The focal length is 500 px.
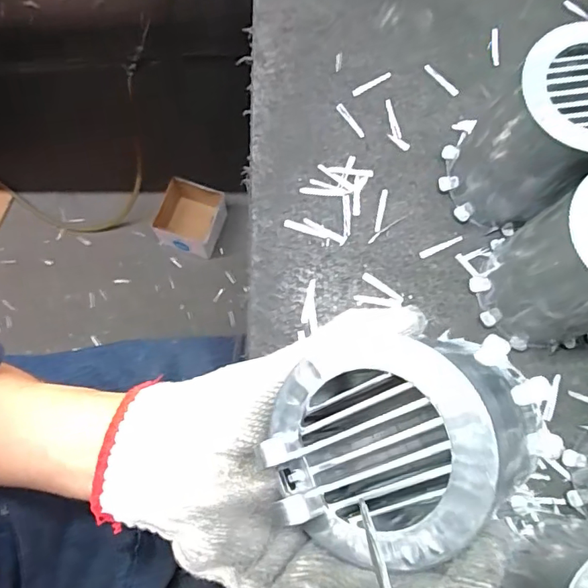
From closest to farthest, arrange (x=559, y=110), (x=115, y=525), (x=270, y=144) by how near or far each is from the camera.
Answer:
(x=115, y=525)
(x=559, y=110)
(x=270, y=144)

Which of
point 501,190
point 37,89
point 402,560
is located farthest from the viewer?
point 37,89

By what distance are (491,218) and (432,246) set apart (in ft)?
0.158

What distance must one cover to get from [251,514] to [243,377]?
60 millimetres

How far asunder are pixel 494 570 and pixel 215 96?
4.111 ft

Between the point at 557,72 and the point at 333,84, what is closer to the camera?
the point at 557,72

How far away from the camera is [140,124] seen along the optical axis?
1269 millimetres

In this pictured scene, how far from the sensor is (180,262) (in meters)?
1.210

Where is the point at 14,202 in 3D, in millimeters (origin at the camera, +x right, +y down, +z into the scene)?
(-715, -229, 1227)

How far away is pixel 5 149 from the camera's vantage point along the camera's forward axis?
1253 mm

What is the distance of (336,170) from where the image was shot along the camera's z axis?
43.6 centimetres

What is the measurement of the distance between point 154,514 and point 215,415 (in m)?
0.050

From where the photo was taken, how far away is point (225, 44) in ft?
3.910

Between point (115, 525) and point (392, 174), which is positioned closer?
point (115, 525)

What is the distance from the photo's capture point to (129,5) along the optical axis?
1390mm

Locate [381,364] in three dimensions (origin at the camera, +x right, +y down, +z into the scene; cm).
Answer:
(3.2, 2.7, 18.8)

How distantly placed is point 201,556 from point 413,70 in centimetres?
43.1

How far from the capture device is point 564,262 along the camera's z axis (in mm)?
326

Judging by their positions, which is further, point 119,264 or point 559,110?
point 119,264

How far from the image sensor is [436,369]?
178 mm

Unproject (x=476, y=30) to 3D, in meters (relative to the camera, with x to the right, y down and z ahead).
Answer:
(0.156, -0.227, 0.486)

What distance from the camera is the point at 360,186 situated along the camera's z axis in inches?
17.16

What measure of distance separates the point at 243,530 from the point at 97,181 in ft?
4.264
